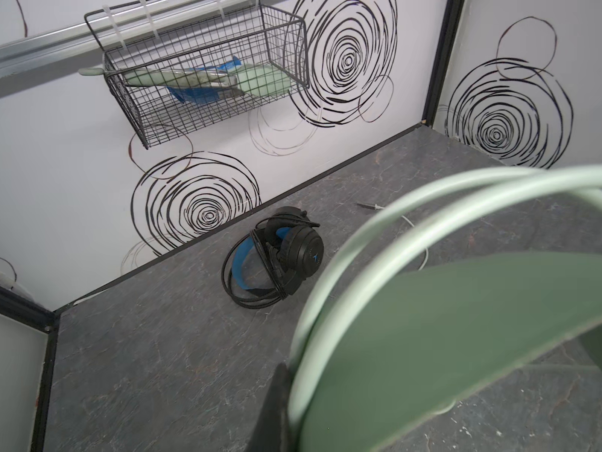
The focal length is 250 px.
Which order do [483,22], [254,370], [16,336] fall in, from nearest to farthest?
1. [254,370]
2. [16,336]
3. [483,22]

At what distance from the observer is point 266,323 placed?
19.09 inches

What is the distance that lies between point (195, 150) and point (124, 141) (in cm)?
13.3

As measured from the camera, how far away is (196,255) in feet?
2.029

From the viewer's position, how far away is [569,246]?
49.6 centimetres

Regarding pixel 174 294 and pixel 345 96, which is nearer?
pixel 174 294

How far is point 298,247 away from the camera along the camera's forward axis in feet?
1.535

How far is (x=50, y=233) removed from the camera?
521 millimetres

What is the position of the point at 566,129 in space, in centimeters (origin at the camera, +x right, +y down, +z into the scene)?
(59.7, -20.3, 57.9)

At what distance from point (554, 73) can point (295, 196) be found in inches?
24.70

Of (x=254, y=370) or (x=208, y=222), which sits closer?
(x=254, y=370)

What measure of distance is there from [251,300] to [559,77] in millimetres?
782

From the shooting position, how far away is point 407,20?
63.7 cm

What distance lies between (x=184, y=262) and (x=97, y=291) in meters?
0.242

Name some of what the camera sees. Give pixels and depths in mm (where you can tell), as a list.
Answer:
- mint band (447,313)
- black headset (282,255): 481 mm

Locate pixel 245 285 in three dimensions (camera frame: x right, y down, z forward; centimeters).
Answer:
(-11.0, 11.0, 49.4)

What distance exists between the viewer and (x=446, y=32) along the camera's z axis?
69.4 centimetres

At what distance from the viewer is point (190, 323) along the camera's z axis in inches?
19.96
